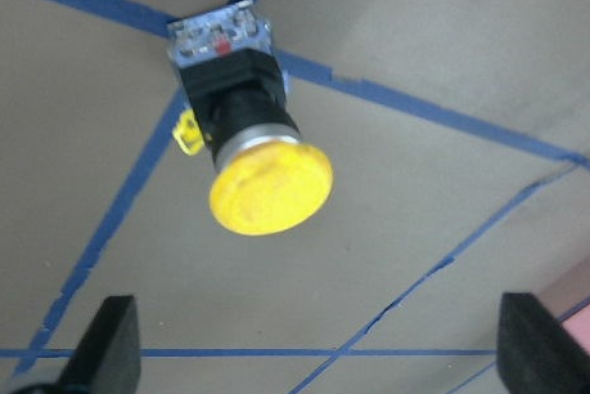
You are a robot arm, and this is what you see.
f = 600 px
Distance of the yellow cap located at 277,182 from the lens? Roughly 17.0 centimetres from the viewpoint.
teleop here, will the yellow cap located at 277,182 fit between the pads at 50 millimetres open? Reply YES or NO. YES
